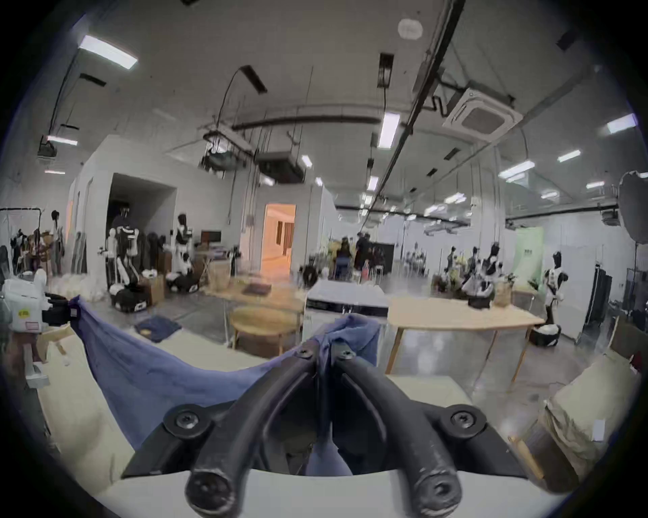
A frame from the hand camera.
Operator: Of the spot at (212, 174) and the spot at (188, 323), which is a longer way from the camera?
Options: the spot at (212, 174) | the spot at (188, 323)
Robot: the spot at (212, 174)
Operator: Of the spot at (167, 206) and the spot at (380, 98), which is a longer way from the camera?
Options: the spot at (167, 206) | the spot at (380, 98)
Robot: the spot at (167, 206)
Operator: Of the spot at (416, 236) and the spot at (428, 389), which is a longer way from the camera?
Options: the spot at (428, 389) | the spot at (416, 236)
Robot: the spot at (416, 236)
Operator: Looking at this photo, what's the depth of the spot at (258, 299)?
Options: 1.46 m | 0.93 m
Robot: 1.46 m
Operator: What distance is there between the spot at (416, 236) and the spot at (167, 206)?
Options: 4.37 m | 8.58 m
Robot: 8.58 m
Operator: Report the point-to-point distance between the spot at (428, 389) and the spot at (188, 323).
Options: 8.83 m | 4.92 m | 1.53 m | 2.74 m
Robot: 2.74 m
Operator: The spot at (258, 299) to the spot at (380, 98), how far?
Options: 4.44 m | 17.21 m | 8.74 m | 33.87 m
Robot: 4.44 m
